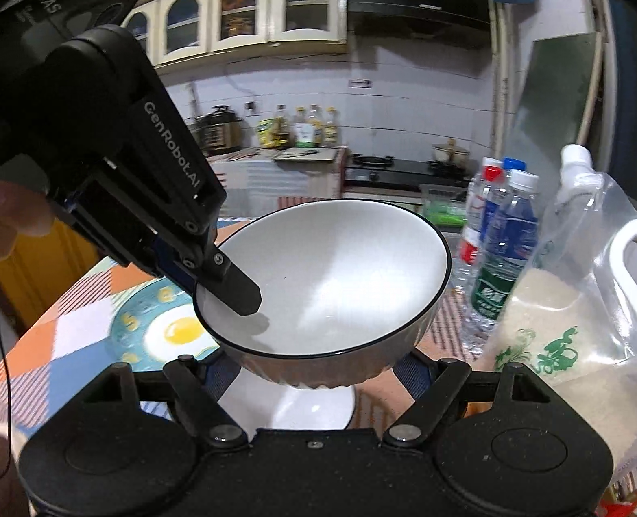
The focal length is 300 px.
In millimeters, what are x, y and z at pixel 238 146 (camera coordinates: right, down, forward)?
(-462, -667, 1654)

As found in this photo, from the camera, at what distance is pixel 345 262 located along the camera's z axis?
0.17 metres

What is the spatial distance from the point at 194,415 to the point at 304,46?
1.69 m

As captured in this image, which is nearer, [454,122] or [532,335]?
[532,335]

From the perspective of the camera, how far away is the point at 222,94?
1.60 meters

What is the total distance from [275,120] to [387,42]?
0.80 m

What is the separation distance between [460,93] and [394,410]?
178.8cm

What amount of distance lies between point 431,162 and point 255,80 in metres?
1.12

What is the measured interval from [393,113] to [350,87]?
0.944 ft

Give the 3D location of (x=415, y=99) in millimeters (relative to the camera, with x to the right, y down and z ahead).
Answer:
(556, -924, 1508)

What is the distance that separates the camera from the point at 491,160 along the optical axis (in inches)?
15.95

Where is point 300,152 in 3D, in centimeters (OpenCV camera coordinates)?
(-8.6, -52.4, 143.5)

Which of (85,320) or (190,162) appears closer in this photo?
(190,162)

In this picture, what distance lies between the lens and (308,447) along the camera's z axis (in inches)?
2.04

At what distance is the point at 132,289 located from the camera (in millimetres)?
471

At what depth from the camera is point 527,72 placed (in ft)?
2.48

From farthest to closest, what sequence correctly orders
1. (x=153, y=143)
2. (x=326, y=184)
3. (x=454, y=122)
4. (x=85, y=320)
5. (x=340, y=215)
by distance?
(x=454, y=122) > (x=326, y=184) > (x=85, y=320) > (x=340, y=215) > (x=153, y=143)

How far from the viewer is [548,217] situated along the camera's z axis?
222 mm

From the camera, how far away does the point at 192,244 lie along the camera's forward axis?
0.352ft

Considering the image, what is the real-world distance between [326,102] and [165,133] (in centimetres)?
174.2

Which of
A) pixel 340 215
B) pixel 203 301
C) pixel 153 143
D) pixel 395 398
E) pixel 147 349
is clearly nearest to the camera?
pixel 153 143

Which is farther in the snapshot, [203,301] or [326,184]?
[326,184]

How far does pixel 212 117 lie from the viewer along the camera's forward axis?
1.51m
